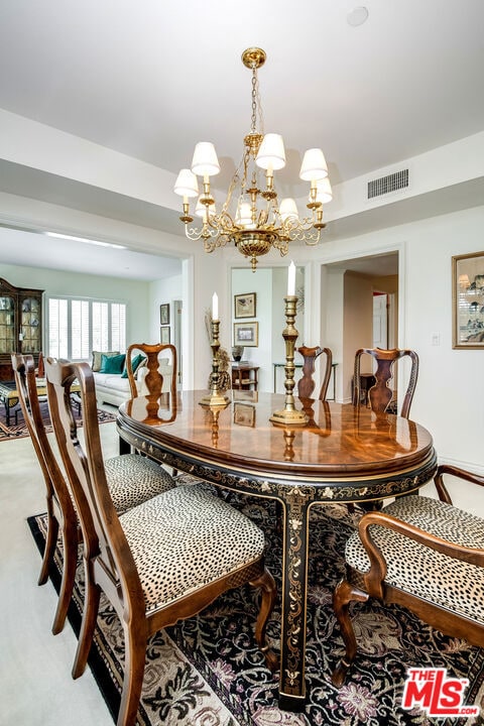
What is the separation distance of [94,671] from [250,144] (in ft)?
8.70

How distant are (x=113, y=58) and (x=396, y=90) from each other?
5.42ft

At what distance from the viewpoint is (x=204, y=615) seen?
1.42m

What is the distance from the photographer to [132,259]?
21.2 ft

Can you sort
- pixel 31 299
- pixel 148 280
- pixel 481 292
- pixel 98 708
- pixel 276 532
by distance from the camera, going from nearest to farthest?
pixel 98 708 → pixel 276 532 → pixel 481 292 → pixel 31 299 → pixel 148 280

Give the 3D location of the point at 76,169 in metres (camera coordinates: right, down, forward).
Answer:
(-1.25, -1.46, 2.69)

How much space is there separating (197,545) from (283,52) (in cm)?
235

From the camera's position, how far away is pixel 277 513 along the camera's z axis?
86.0 inches

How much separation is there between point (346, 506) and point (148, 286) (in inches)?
307

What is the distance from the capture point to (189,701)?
108cm

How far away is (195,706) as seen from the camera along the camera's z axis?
1064 mm

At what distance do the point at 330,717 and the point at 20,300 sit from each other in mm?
7669

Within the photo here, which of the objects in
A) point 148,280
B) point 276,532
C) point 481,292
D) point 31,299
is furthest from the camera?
point 148,280

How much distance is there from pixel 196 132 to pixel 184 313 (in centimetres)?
199

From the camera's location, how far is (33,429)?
146 cm

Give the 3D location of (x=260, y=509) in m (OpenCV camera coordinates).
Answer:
(0.12, 0.94, 2.28)

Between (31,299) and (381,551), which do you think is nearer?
(381,551)

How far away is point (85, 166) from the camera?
2.74 meters

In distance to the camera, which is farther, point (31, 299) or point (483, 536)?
point (31, 299)

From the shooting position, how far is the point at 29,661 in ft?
4.04

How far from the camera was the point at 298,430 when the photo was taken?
1.46 meters

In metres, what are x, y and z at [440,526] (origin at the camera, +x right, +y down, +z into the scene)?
(0.66, 0.54, 1.18)

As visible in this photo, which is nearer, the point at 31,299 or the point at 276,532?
the point at 276,532
